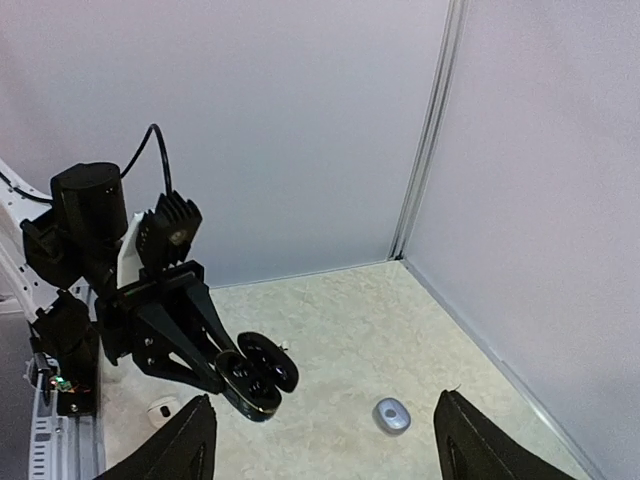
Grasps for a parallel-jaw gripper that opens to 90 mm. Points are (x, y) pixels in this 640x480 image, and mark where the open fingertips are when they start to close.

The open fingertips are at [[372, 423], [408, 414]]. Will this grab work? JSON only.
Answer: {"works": true}

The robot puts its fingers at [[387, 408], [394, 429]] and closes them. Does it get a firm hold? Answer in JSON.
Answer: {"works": false, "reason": "too_narrow"}

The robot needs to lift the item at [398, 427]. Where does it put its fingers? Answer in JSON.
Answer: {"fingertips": [[382, 397], [400, 442]]}

